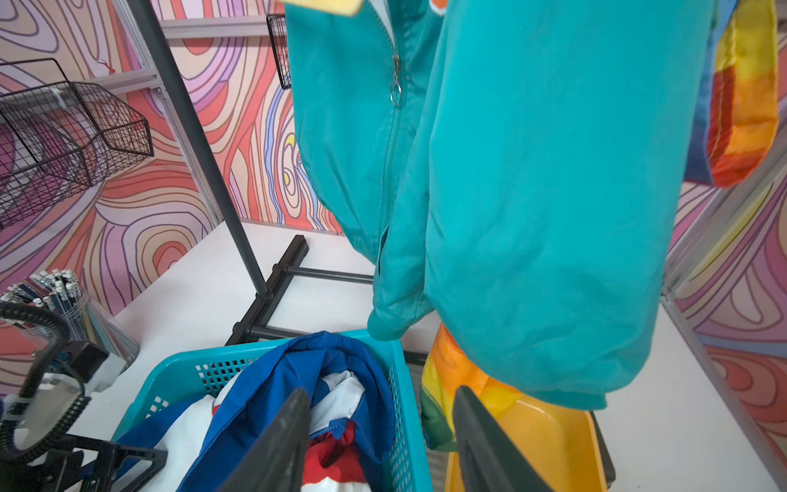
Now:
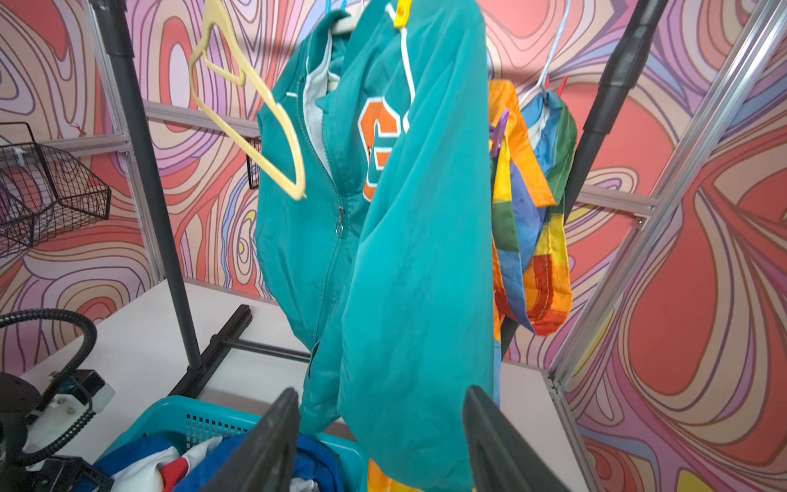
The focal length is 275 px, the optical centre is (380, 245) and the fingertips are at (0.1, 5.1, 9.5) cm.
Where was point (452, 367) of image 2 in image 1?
[607, 212]
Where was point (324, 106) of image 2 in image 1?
out of view
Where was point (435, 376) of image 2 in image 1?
[576, 231]
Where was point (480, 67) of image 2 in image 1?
out of view
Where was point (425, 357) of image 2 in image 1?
[561, 202]
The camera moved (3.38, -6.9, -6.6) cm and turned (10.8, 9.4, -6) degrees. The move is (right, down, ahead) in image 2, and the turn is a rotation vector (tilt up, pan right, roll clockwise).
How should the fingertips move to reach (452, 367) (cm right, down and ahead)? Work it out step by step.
Match in image 1: (607, 212)
Lens distortion: small
Without the rotation = (607, 212) rotated by (-10.8, -9.4, 6) degrees = (540, 284)
Shift in x = 540 - 452 = 88 px
Pixels from centre = 540 - 380 = 160 px
Depth = (focal length · move right - pixels from centre · move ahead) / shift = (275 · 3.38 - 160 · (-6.6)) / 88 = (929.5 - (-1056)) / 88 = 1985.5 / 88 = 22.6 cm
Right of the camera ≈ 5.9 cm
Down from the camera ≈ 9.3 cm
From the fingertips = (right, down, depth) - fingertips = (5.9, 9.3, 22.6) - (0.1, 5.1, 9.5) = (5.8, 4.2, 13.1) cm
Between the fingers? no
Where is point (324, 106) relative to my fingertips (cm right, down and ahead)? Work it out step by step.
Match in image 1: out of view, so can't triangulate
Estimated depth ≈ 26.3 cm
Right of the camera ≈ -5.4 cm
Down from the camera ≈ -12.4 cm
From the fingertips = (right, down, depth) - fingertips = (-5.4, -12.4, 26.3) - (0.1, 5.1, 9.5) = (-5.5, -17.5, 16.8) cm
Between the fingers? no
